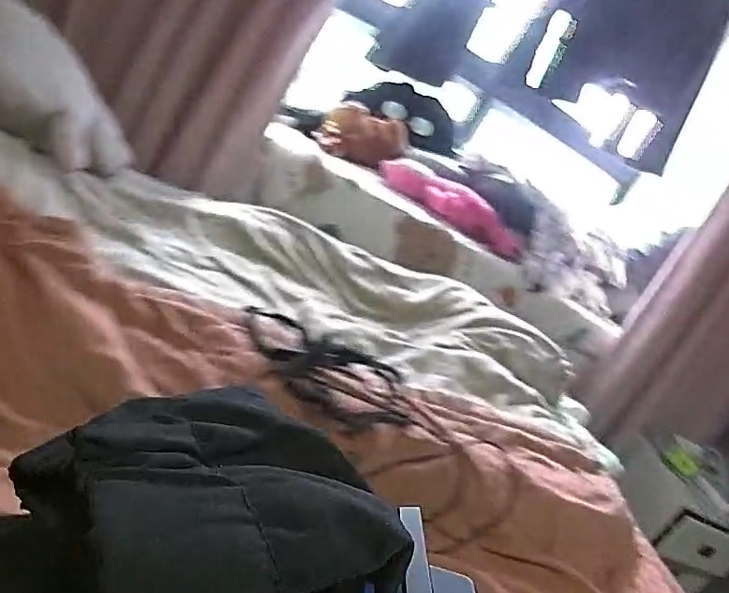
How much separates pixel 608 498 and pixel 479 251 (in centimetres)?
82.5

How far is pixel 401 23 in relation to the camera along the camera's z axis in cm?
153.8

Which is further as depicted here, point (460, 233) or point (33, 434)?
point (460, 233)

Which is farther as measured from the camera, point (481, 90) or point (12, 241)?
point (481, 90)

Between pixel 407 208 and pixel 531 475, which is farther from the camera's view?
pixel 407 208

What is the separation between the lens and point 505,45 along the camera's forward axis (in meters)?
1.916

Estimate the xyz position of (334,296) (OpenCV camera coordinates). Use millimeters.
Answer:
(-55, -1, 1056)

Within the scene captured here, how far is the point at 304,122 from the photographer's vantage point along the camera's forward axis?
1659 millimetres

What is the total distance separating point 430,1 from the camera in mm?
1511

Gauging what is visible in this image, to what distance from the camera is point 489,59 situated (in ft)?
6.401

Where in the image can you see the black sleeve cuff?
[206, 502]

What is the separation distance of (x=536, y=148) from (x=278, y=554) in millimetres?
2381

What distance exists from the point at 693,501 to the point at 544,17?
1.581 metres

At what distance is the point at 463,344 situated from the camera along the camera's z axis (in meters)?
1.042

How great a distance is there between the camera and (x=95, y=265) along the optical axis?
0.656 meters

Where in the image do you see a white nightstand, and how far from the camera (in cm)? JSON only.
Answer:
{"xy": [693, 502], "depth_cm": 134.8}

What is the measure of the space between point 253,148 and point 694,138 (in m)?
1.571

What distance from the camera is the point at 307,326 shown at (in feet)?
2.758

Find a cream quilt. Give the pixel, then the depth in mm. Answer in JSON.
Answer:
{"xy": [337, 277], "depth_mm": 1089}

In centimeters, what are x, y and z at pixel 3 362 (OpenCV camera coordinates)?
(-37.1, 5.6, 50.8)
